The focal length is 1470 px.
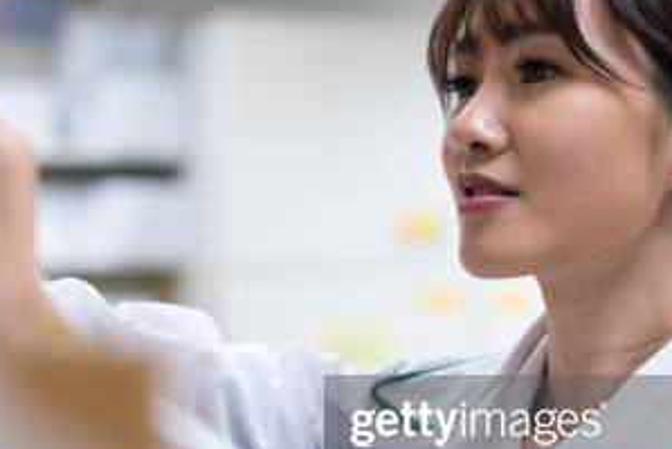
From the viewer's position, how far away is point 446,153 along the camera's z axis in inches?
31.5

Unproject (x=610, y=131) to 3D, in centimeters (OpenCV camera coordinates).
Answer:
(14, -5, 80)

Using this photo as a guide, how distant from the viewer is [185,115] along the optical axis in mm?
3635

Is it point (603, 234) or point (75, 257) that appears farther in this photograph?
point (75, 257)

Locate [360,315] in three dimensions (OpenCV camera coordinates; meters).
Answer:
(0.06, 0.22, 3.64)

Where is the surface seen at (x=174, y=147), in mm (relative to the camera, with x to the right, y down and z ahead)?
(-398, -191, 3624)

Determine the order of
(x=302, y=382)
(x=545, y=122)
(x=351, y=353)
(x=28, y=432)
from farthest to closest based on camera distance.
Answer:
(x=351, y=353)
(x=302, y=382)
(x=545, y=122)
(x=28, y=432)

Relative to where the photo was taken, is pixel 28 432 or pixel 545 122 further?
pixel 545 122

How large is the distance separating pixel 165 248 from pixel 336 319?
46cm

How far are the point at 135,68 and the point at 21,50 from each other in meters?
0.28

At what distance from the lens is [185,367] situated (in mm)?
814

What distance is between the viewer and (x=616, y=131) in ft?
2.63

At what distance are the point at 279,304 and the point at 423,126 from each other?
56 centimetres

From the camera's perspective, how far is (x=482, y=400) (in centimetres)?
83

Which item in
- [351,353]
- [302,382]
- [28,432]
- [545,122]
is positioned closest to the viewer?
[28,432]

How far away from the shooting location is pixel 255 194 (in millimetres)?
3568

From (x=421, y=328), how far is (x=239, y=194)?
0.57m

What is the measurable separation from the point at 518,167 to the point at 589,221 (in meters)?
0.06

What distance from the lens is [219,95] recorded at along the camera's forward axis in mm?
3534

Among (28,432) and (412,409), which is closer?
(28,432)

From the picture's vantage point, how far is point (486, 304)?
11.8ft

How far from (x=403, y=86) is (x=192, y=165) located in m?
0.55

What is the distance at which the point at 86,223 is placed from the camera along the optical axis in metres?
3.49
